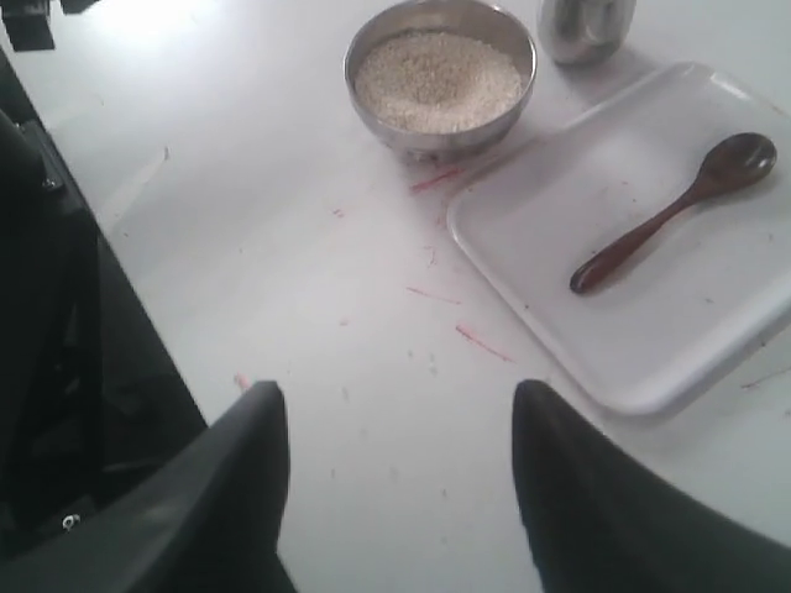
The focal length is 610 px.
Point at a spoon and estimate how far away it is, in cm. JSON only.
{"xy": [668, 215], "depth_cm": 44.1}
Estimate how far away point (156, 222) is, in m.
0.486
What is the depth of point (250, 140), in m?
0.521
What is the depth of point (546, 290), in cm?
42.8
